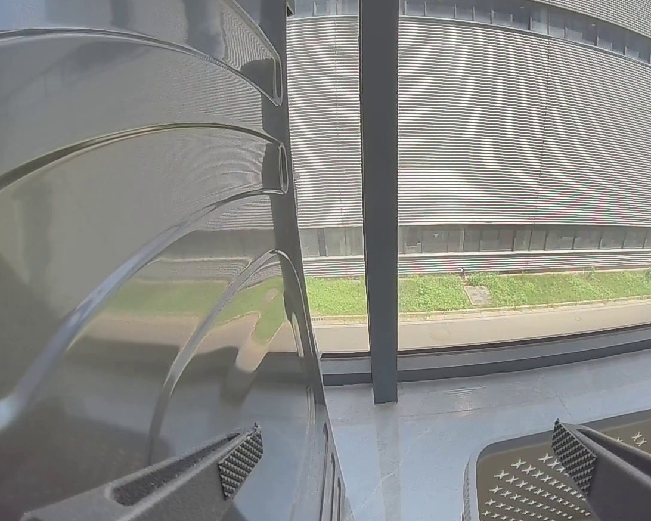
How far off is point [372, 178] from whoever took this picture?
Answer: 580 millimetres.
Point [603, 319] vs the basket at [514, 489]: is the first one farther from the camera? Answer yes or no.
Answer: Yes.
Report the depth value at point [401, 176].
Answer: 729 millimetres.
